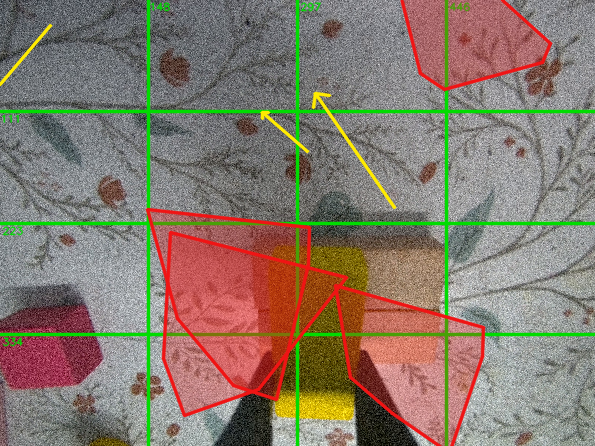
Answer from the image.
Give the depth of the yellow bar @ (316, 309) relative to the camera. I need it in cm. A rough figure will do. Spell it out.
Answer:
Eight centimetres
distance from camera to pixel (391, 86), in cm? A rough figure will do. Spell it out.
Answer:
Nine centimetres
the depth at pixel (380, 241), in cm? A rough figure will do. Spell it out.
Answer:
Ten centimetres
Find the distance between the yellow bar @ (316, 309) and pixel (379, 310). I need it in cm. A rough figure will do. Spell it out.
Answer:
Four centimetres
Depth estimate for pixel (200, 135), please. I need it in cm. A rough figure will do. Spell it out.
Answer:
Ten centimetres
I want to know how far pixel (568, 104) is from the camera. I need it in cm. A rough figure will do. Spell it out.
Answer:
Nine centimetres
